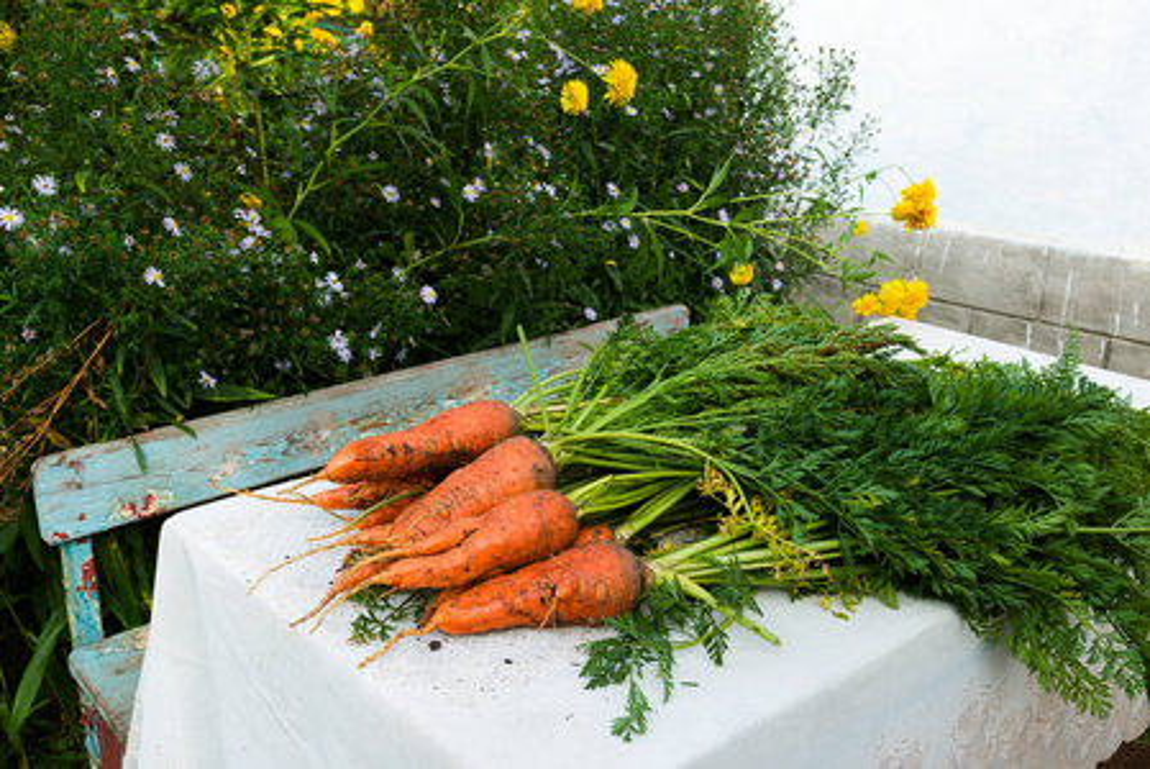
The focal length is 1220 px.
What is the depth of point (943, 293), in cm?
210.7
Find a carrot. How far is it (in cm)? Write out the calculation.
Location: (457, 498)
Edges: (249, 590), (549, 454)
Size in pixels = √((549 − 249)² + (590 − 454)²) = 329 px
Real size ≈ 20.9 cm
Depth = focal length × real size ÷ size in pixels = 1220 × 20.9 ÷ 329 = 77.5 cm
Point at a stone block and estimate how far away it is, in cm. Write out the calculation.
Location: (984, 272)
Edges: (923, 257), (1043, 283)
Size in pixels = √((1043 − 923)² + (283 − 257)²) = 123 px
Real size ≈ 20.4 cm
Depth = focal length × real size ÷ size in pixels = 1220 × 20.4 ÷ 123 = 202.3 cm
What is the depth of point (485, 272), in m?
1.246
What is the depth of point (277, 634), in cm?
74.1
